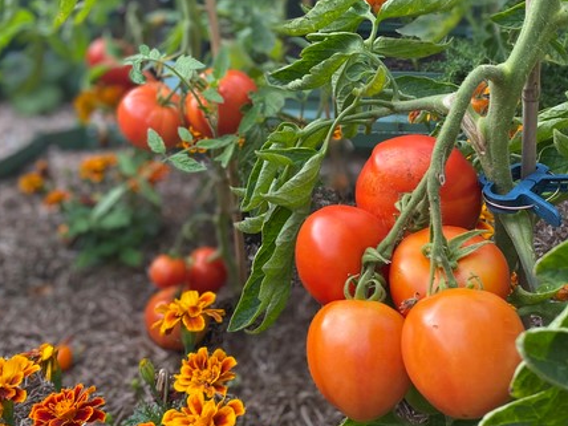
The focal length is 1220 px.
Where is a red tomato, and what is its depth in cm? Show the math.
Pixel: (462, 351)
Opposite edges: (458, 287), (466, 417)
Span in pixels = √((466 - 458)² + (417 - 287)²) = 130 px
Physical span ≈ 6.7 cm
Distance from the camera = focal length × physical span / span in pixels = 1220 × 6.7 / 130 = 62.9 cm
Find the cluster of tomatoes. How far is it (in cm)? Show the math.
Pixel: (420, 304)
Opposite edges: (382, 142), (438, 410)
Span in pixels = √((438 - 382)² + (410 - 142)²) = 274 px
Physical span ≈ 14.9 cm
Distance from the camera = focal length × physical span / span in pixels = 1220 × 14.9 / 274 = 66.3 cm
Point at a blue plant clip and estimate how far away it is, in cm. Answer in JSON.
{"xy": [535, 191], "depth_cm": 71.5}
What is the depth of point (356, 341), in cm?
65.2
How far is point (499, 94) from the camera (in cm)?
69.5
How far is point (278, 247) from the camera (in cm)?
71.9
